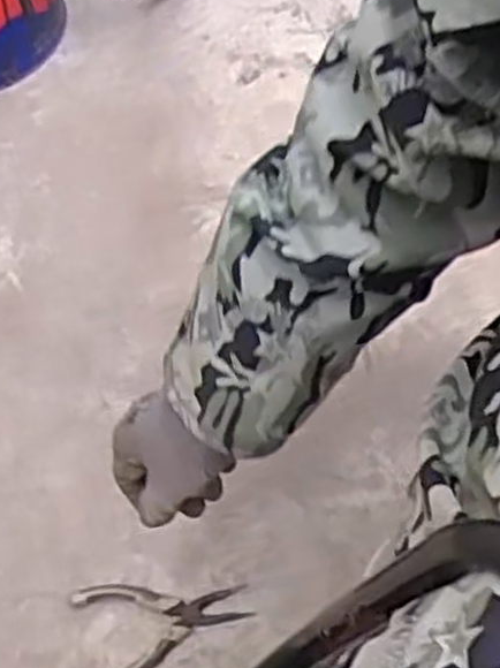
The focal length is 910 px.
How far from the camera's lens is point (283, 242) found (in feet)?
1.56

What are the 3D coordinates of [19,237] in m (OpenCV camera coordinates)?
(-0.260, -0.108, 1.012)

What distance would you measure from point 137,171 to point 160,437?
1.759 ft

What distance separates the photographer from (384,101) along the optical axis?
1.294ft

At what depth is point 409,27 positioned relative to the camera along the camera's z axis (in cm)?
39.4

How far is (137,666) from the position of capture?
2.498 feet

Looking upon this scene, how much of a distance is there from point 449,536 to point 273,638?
0.48 m

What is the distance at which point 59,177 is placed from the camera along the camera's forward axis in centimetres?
106.3

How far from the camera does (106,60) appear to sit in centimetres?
117.7

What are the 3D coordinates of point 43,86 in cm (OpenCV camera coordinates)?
(-26.4, -31.5, 114.9)

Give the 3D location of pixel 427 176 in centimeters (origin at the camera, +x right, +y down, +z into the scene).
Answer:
(7.7, -6.8, 40.1)

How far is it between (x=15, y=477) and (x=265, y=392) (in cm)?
42.2

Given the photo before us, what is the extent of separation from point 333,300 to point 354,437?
1.346 ft

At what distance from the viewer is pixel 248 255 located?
1.628 feet

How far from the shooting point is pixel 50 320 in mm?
952

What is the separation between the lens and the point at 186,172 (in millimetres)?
1068

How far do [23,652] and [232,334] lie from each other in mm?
415

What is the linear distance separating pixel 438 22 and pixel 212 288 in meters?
0.23
